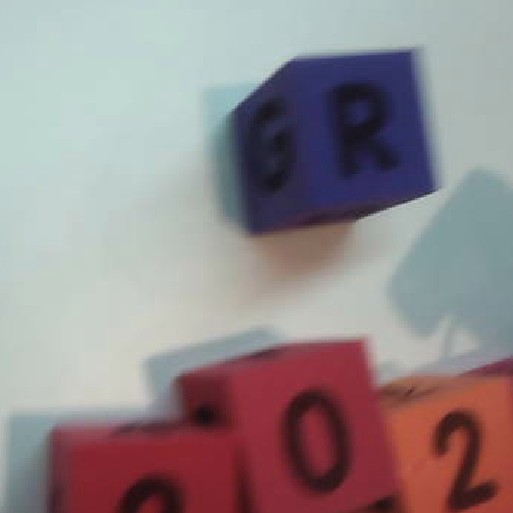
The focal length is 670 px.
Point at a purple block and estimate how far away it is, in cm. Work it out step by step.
Position in the image: (330, 141)
Opposite edges: (237, 151), (423, 124)
Size in pixels = sqrt((423 - 237)**2 + (151 - 124)**2) = 188 px
Physical size ~ 6.7 cm
Distance = focal length * physical size / size in pixels = 670 * 6.7 / 188 = 23.9 cm
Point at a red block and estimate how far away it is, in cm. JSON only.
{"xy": [297, 402], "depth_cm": 21.1}
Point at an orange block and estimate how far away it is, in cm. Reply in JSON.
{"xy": [466, 491], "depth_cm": 22.5}
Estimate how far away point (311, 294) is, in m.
0.273
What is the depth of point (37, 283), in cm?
24.0
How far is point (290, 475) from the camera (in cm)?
20.7
